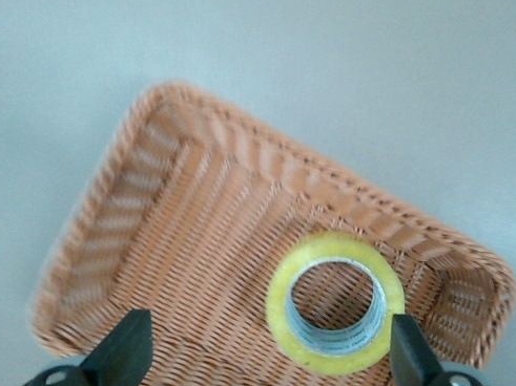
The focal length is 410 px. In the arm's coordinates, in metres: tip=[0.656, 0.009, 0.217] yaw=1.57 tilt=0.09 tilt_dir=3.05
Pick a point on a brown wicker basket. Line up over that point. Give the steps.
Brown wicker basket: pixel (202, 195)
Spot straight below the gripper: (283, 258)
Offset right in the picture ≈ -0.075 m
Offset up in the picture ≈ 0.051 m
Picture right, in the arm's axes = (cos(yaw), sin(yaw)) = (cos(1.57), sin(1.57)) = (0.001, 1.000)
Picture up, in the arm's axes = (-sin(yaw), cos(yaw)) = (-1.000, 0.001)
Move = offset right × picture right + offset up × picture up = -0.075 × (0.001, 1.000) + 0.051 × (-1.000, 0.001) = (-0.051, -0.075) m
New position = tip + move = (0.656, 0.009) + (-0.051, -0.075) = (0.605, -0.066) m
Length of the move = √((-0.051)² + (-0.075)²) = 0.091 m
Lined up already (within 0.02 m)? 0.091 ≥ 0.02, so no
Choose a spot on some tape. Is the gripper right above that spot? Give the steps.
Tape: pixel (347, 350)
Spot straight below the gripper: (283, 258)
Offset right in the picture ≈ 0.050 m
Offset up in the picture ≈ -0.078 m
Picture right, in the arm's axes = (cos(yaw), sin(yaw)) = (cos(1.57), sin(1.57)) = (0.001, 1.000)
Picture up, in the arm's axes = (-sin(yaw), cos(yaw)) = (-1.000, 0.001)
Move = offset right × picture right + offset up × picture up = 0.050 × (0.001, 1.000) + (-0.078) × (-1.000, 0.001) = (0.078, 0.050) m
New position = tip + move = (0.656, 0.009) + (0.078, 0.050) = (0.734, 0.059) m
Length of the move = √(0.078² + 0.050²) = 0.093 m
Lined up (within 0.02 m)? 0.093 ≥ 0.02, so no
